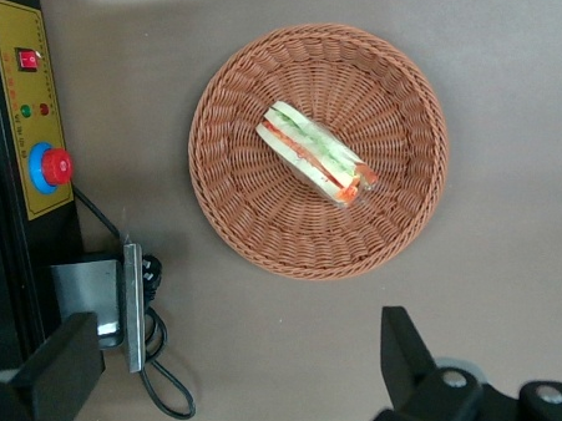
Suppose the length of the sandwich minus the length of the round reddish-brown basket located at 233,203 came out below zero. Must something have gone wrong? no
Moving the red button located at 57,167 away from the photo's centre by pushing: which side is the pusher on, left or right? right
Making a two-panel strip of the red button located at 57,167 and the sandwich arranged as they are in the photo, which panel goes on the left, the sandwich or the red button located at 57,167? the red button
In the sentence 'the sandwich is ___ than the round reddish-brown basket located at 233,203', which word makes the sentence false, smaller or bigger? bigger
